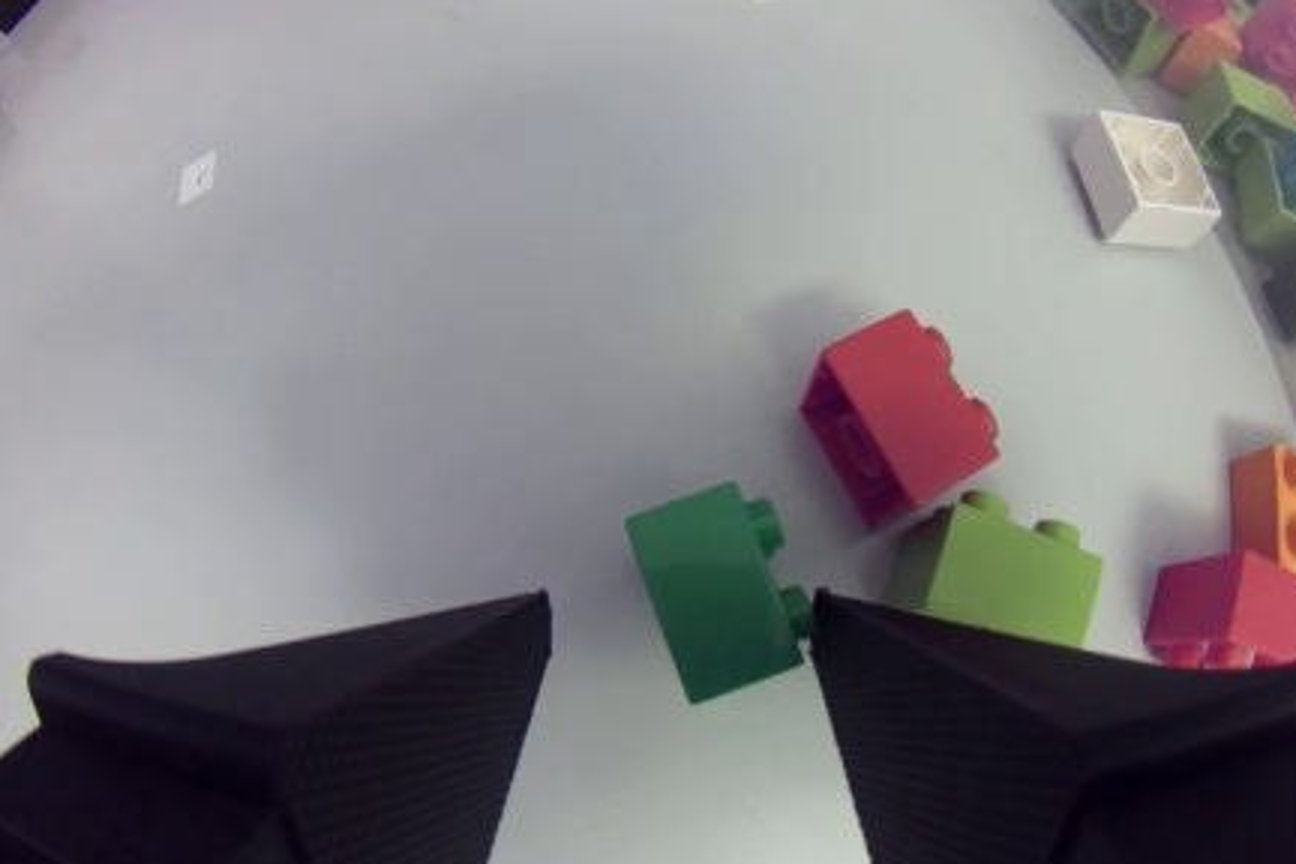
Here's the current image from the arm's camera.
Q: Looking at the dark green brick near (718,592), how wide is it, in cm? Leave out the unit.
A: 2.1
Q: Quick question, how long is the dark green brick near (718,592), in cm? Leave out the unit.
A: 3.4
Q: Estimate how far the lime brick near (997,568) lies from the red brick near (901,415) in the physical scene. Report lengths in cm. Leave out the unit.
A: 3.1
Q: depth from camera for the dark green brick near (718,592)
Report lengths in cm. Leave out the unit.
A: 11.5
